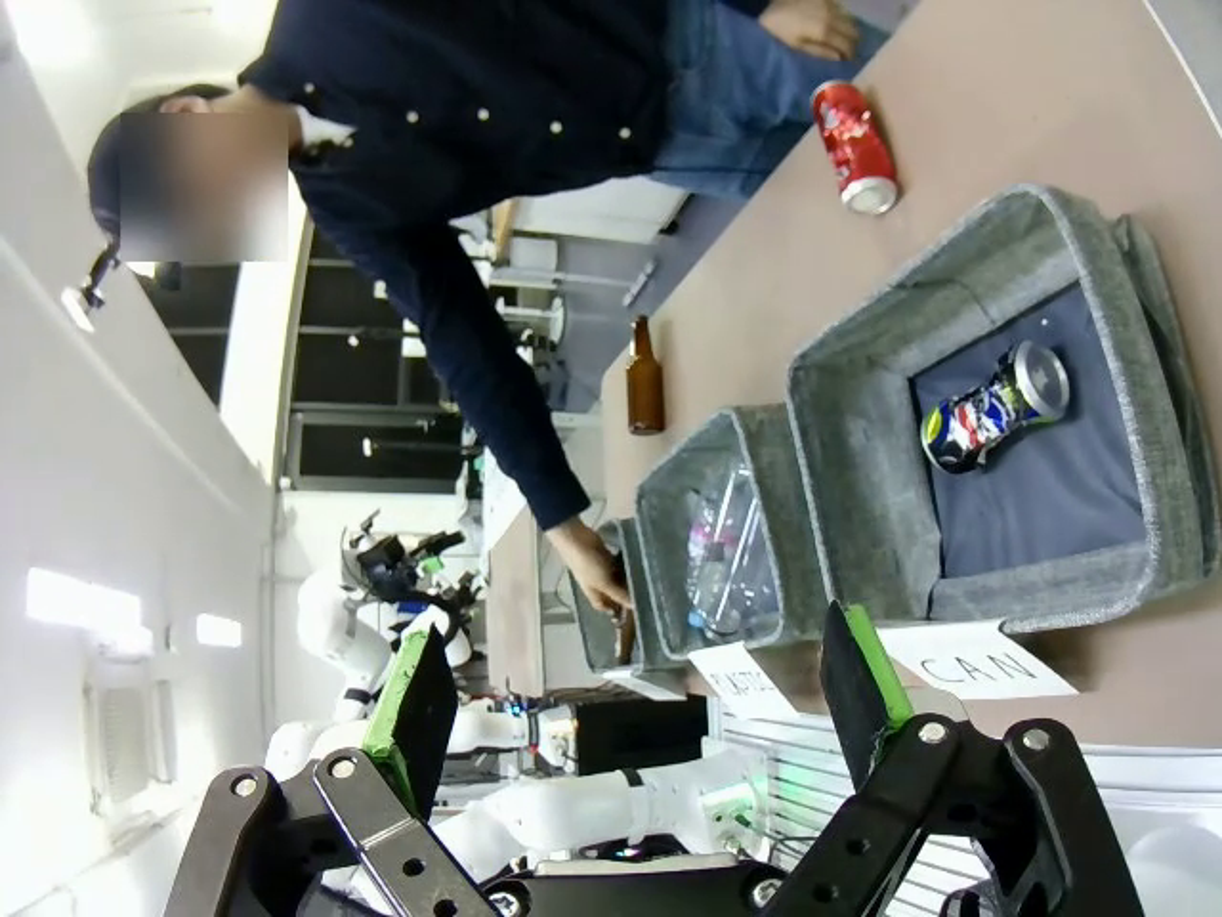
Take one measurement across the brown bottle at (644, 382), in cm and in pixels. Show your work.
Physical size ≈ 19.3 cm
Opposite edges: (642, 317), (647, 434)
Size in pixels = √((647 − 642)² + (434 − 317)²) = 117 px
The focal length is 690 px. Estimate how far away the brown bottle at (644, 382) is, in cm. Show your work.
Distance from the camera = focal length × physical size ÷ size in pixels = 690 × 19.3 ÷ 117 = 113.8 cm
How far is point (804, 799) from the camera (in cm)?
87.3
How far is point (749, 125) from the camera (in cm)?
83.5
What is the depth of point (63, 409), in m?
1.981
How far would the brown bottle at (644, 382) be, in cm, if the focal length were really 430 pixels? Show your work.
Distance from the camera = focal length × physical size ÷ size in pixels = 430 × 19.3 ÷ 117 = 70.9 cm
